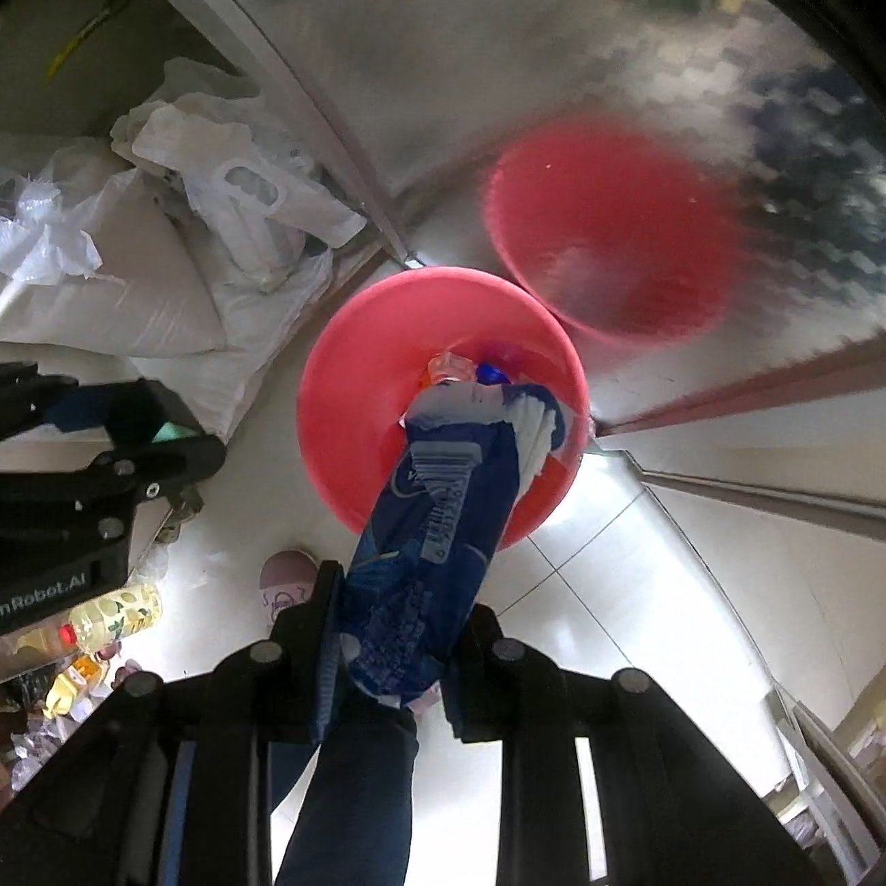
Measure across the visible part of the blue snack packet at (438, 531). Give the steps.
Physical span ≈ 3.3 cm
Opposite edges: (377, 500), (491, 559)
Span in pixels = √((491 − 377)² + (559 − 500)²) = 128 px
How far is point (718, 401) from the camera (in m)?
0.151
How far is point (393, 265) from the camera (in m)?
0.448
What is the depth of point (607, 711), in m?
0.062
